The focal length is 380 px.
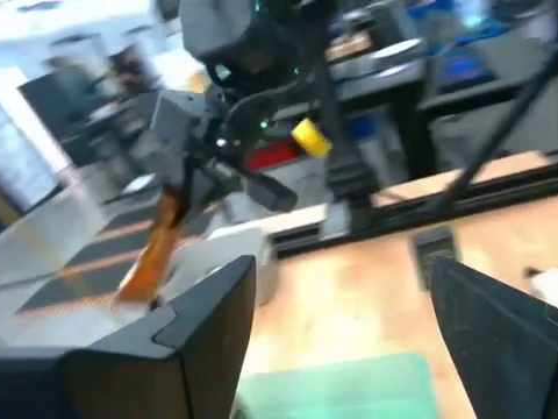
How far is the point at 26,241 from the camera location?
14.266ft

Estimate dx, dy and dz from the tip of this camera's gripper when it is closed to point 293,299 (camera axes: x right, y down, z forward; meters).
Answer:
(0.006, 0.127, 0.508)

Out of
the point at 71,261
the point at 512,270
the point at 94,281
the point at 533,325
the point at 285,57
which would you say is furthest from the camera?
the point at 71,261

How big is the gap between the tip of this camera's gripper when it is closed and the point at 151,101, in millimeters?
313

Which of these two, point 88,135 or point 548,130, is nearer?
point 548,130

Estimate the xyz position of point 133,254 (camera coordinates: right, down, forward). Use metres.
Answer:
(-1.170, 0.362, 3.133)

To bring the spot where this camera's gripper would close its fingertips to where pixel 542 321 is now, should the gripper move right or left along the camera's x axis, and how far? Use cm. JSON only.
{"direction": "right", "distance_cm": 2.9}

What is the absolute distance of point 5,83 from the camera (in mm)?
4343

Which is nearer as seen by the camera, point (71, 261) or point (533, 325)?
point (533, 325)

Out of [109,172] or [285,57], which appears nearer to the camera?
[285,57]

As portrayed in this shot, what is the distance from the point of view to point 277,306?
0.614 m

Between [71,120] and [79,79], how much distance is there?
426 mm

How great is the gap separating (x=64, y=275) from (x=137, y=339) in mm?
3677

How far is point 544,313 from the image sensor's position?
0.219 ft

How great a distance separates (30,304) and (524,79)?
11.240 feet

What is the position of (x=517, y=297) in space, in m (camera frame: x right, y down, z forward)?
(0.050, 0.018, 0.074)

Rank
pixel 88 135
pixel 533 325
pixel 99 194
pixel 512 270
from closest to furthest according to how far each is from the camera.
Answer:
pixel 533 325, pixel 512 270, pixel 88 135, pixel 99 194

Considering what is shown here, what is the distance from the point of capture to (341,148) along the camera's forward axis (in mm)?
625

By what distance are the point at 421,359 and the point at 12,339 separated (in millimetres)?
3051

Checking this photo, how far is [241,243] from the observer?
737mm

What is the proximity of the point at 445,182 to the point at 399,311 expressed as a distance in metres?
0.354

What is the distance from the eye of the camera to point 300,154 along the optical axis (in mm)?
2339

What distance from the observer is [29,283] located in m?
3.384

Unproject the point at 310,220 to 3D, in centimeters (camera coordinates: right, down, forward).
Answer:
(7.1, 2.4, 81.6)

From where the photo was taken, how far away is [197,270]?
771 millimetres

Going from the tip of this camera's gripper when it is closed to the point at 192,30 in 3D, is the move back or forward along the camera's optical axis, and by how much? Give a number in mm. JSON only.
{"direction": "forward", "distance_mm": 168}

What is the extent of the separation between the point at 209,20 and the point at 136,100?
132 millimetres
